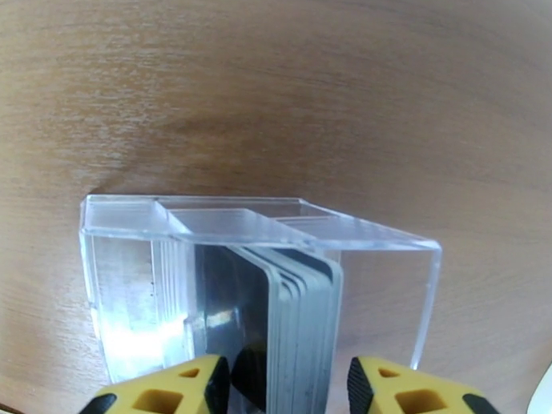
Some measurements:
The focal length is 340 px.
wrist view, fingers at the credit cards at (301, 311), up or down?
up
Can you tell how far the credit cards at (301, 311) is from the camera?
around 7.7 centimetres
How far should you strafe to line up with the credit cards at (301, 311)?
left: 0.2 centimetres
